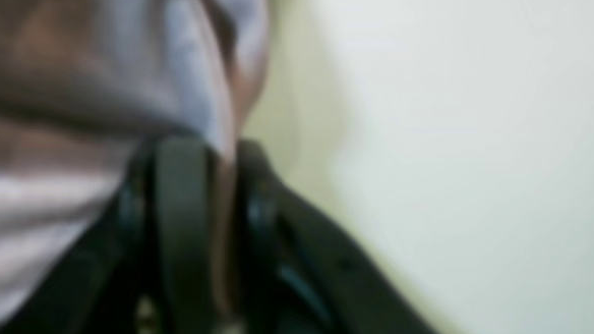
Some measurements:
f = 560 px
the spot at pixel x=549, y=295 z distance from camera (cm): 11.7
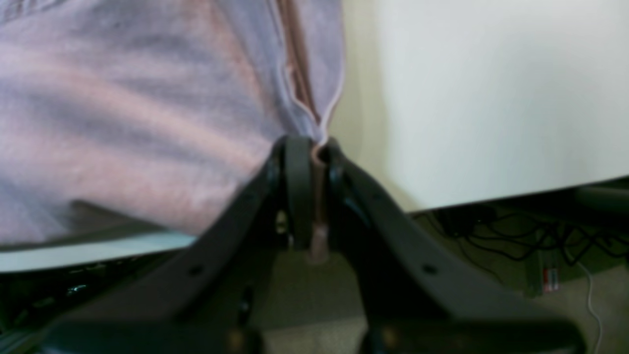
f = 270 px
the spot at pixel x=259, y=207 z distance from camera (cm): 7.9
